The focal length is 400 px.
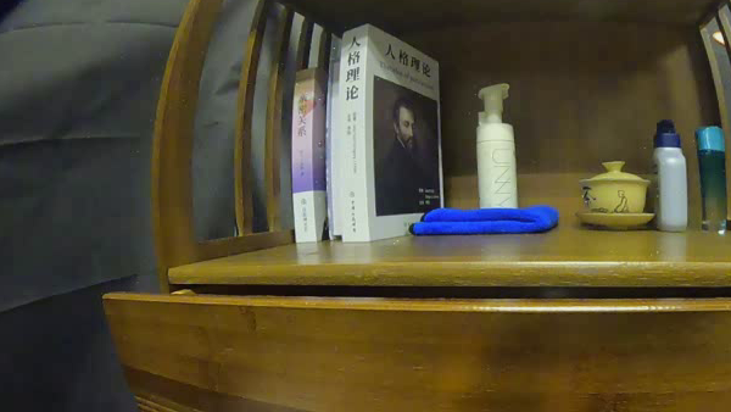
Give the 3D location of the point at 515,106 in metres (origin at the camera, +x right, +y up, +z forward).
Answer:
(0.198, 0.169, 0.523)

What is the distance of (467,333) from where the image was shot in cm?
12.7

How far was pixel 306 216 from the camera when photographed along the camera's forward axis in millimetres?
462

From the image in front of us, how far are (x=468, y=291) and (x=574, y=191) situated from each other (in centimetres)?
37.9

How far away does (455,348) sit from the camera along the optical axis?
129 millimetres

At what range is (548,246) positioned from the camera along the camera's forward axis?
0.764 ft

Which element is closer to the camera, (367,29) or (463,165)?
(367,29)

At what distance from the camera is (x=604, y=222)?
13.92 inches

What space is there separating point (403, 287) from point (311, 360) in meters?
0.069

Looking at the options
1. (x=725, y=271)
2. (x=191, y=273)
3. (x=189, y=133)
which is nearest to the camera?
(x=725, y=271)

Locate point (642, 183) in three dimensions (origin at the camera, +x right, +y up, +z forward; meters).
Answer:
(0.274, 0.043, 0.338)

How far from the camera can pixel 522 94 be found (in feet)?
1.706

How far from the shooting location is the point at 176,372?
0.663ft

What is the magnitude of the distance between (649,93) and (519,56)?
0.194 metres

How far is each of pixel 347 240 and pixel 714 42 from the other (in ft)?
1.856

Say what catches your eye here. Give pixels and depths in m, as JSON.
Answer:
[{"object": "lidded teacup", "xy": [614, 191], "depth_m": 0.346}, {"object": "folded blue cloth", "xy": [485, 220], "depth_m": 0.385}, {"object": "pump bottle", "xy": [496, 151], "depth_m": 0.431}, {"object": "wooden cabinet", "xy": [534, 382], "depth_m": 0.116}]

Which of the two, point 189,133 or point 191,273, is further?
point 189,133

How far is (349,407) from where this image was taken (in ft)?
0.490
